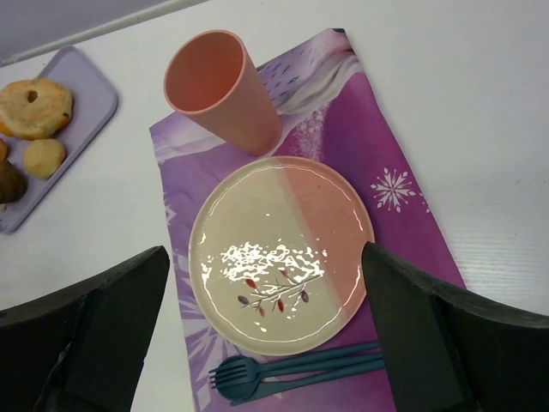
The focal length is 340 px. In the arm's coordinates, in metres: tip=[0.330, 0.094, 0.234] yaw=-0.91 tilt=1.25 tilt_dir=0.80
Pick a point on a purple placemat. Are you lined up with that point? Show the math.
Purple placemat: pixel (317, 83)
Spot straight below the gripper: (349, 294)
Gap right in the picture ≈ -0.015 m
Gap up in the picture ≈ 0.238 m
Picture right, in the arm's axes = (cos(yaw), sin(yaw)) = (cos(-0.91), sin(-0.91)) = (0.614, -0.790)
Picture up, in the arm's axes = (-sin(yaw), cos(yaw)) = (0.790, 0.614)
Move = gap right × picture right + gap up × picture up = -0.015 × (0.614, -0.790) + 0.238 × (0.790, 0.614) = (0.179, 0.158) m
Target = tip + move = (0.330, 0.094) + (0.179, 0.158) = (0.509, 0.252) m
Length of the move = √(0.179² + 0.158²) = 0.239 m
Lined up (within 0.02 m)? 0.239 ≥ 0.02, so no
